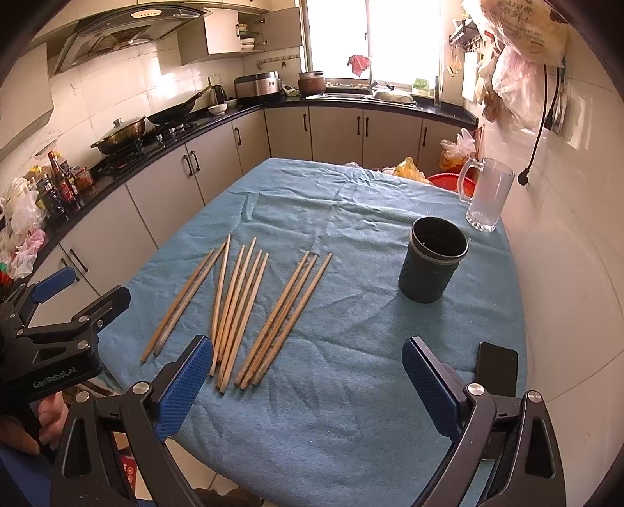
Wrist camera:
Along the viewing direction, how far away is the spot at [333, 79] in centimetres? Don't use digits.

One hundred fifty-nine centimetres.

Okay, the spot at [261, 91] versus the black phone near [497, 367]: which one's closer to the camera?

The black phone near [497, 367].

what is distance between the spot at [245, 364] and the spot at [261, 91]
[centimetres] Don't use digits.

One hundred seventy-five centimetres.

Tell me the distance from the viewpoint to the spot at [245, 364]. [centimetres] Don't use digits.

Twenty-seven centimetres.

